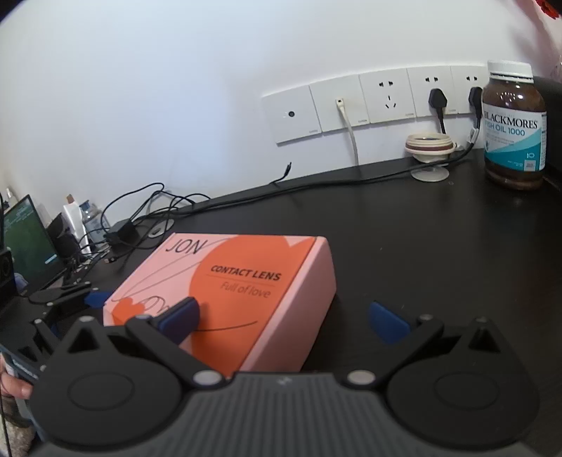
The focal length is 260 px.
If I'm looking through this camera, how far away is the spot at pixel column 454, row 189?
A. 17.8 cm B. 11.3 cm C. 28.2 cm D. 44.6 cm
C. 28.2 cm
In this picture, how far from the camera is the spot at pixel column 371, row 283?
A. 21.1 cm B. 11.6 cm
A. 21.1 cm
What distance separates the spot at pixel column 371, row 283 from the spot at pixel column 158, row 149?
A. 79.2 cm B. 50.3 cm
B. 50.3 cm
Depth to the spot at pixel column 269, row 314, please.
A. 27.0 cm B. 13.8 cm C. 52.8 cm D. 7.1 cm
B. 13.8 cm
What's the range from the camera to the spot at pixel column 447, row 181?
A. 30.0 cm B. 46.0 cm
A. 30.0 cm
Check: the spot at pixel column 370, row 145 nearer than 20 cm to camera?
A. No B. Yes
A. No
